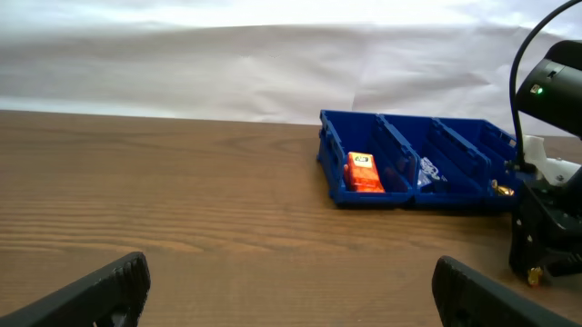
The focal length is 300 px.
Operator: How far should the end effector advance along its axis to be level with the orange pack?
a) 507 mm
b) 903 mm
c) 284 mm
Robot: c
Operator: In the left-right direction, how far is the orange pack from the fingers?
a) left by 83 mm
b) right by 83 mm
Robot: b
